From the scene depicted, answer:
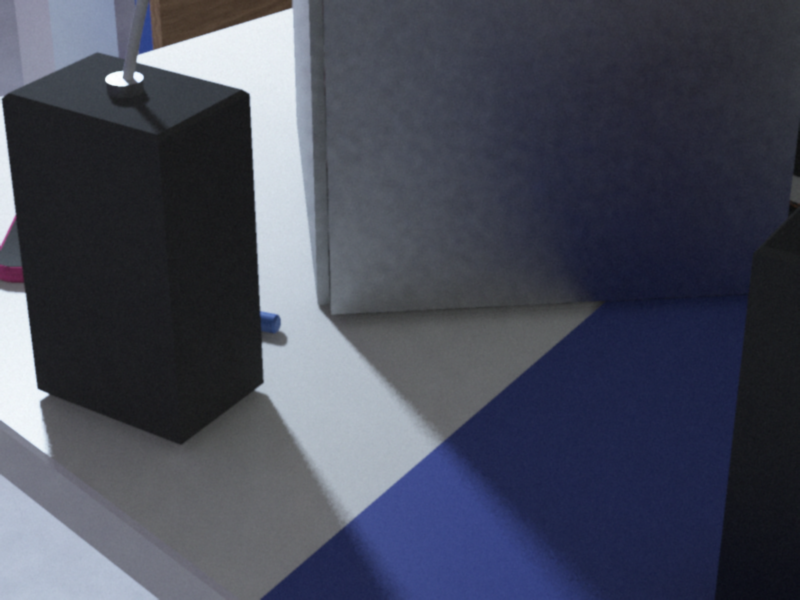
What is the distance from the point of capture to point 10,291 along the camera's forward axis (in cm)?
77.2

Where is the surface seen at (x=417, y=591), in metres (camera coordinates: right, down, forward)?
(0.006, 0.099, 0.585)

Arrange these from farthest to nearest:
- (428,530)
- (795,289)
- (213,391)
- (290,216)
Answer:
(290,216)
(213,391)
(428,530)
(795,289)

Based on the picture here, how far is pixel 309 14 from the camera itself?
69.3 cm

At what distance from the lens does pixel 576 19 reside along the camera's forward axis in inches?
27.16

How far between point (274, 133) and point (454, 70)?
0.246 m

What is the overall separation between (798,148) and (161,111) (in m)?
0.329

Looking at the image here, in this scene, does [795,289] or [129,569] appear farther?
[129,569]

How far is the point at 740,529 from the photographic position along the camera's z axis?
52.2 centimetres

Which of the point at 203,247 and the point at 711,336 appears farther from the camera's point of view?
the point at 711,336

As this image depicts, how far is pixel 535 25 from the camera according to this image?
0.689 meters

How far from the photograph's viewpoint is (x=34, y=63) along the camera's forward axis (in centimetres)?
272.8

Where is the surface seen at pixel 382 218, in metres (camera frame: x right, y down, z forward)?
(-0.007, -0.034, 0.725)

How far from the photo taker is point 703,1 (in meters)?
0.691

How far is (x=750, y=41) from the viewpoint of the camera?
70.2cm

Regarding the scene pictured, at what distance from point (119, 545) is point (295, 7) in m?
0.327

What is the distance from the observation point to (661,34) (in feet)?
2.285

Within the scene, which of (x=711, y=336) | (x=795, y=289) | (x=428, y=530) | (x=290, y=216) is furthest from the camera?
(x=290, y=216)

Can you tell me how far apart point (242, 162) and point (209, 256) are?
0.122 ft

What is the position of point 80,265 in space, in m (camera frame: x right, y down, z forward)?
(-0.120, -0.013, 0.648)

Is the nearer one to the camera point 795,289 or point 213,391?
point 795,289

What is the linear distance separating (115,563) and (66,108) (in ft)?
0.556
